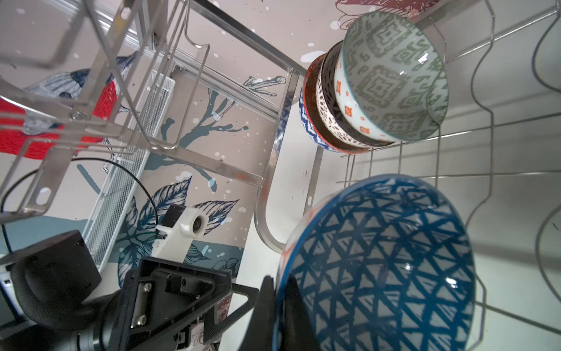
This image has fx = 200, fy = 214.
I want to know how far the point at x=407, y=75 is from the camera. In cm, please.
about 21.6 cm
I want to know how far the point at x=503, y=337 is from the camera. In cm, please.
about 14.9 cm
I want to know how far the point at x=512, y=259 is from the camera. In cm, please.
about 15.6 cm
I want to know how far the point at x=498, y=148 is from the camera. In cm, please.
about 18.2 cm
I want to know how far the point at x=312, y=124 is from the camera. In cm, please.
about 21.3 cm
I want to know how far the point at x=316, y=301 is from the camera. In cm, please.
about 11.9 cm
How far off is the point at x=306, y=32 from whoever took this picture (cm)?
about 42.4 cm
